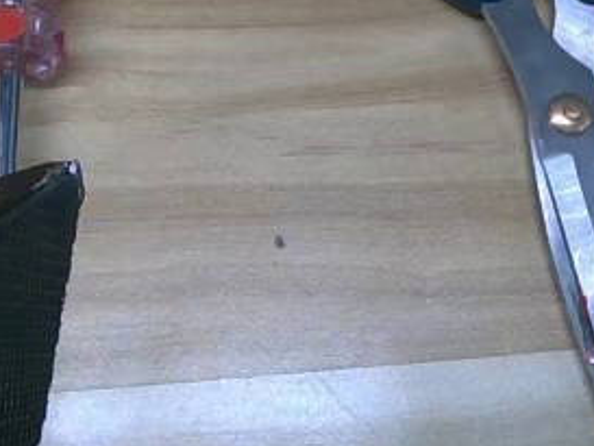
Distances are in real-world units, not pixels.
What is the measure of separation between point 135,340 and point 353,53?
3.18 inches

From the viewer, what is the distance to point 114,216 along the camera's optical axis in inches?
7.34

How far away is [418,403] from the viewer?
0.583 feet

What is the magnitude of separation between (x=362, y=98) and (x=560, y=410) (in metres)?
0.078

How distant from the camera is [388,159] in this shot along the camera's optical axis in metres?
0.192

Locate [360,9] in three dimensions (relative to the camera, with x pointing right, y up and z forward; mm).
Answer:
(15, 51, 202)

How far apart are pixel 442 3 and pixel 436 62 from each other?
1.6 cm

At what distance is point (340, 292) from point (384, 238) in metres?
0.015

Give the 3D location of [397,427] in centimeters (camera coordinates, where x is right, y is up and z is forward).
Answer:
(2.0, -4.0, 17.6)

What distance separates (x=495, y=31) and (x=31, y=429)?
0.146 m

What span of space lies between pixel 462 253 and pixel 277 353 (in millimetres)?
45

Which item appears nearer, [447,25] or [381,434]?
[381,434]

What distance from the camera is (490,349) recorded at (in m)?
0.181

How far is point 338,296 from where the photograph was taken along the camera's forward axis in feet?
0.602

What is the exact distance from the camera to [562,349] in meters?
0.181

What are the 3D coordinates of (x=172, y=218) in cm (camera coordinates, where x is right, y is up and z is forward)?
(-2.7, 0.1, 18.7)

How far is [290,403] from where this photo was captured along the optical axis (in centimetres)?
17.7

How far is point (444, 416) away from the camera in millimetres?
177

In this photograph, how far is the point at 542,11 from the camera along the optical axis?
204 millimetres
